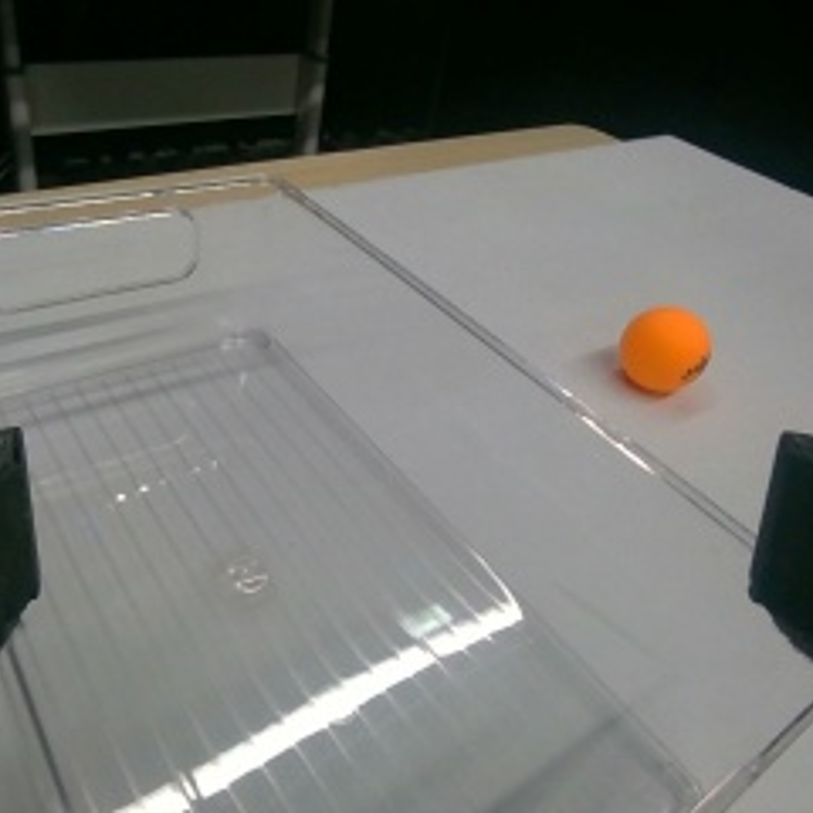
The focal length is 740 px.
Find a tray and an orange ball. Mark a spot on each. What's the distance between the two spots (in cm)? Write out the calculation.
Tray: pixel (367, 618), depth ≈ 24.0 cm
Orange ball: pixel (665, 347), depth ≈ 33.9 cm
Gap in the image plane ≈ 17.3 cm
Depth gap = 33.9 − 24.0 = 9.9 cm
Distance = √(gap in the image plane² + depth gap²) = √(17.3² + 9.9²) = 19.9 cm
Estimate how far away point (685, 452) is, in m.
0.333
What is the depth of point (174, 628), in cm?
22.8
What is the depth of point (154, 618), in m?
0.230
